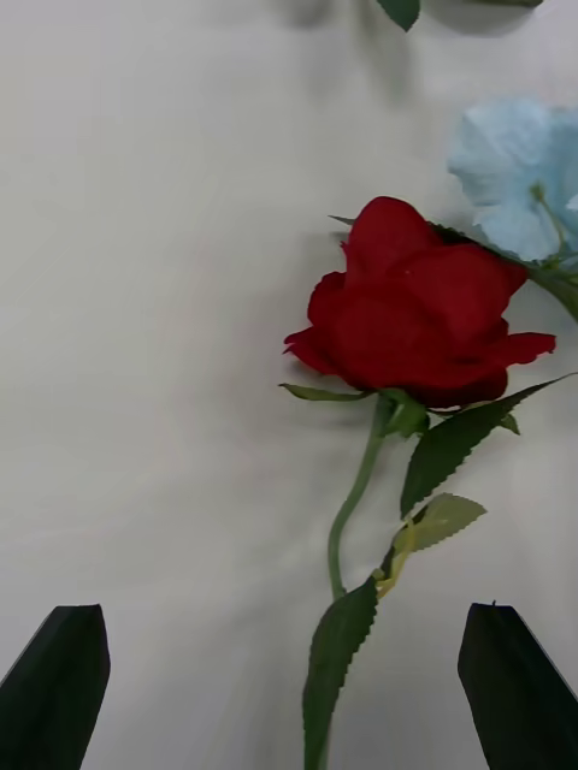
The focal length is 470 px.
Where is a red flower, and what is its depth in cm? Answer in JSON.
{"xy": [410, 312], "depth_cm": 15.3}
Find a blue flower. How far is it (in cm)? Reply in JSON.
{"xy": [518, 170], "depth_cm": 16.6}
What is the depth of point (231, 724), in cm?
18.6
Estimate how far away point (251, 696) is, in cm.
18.8
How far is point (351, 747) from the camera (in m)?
0.194
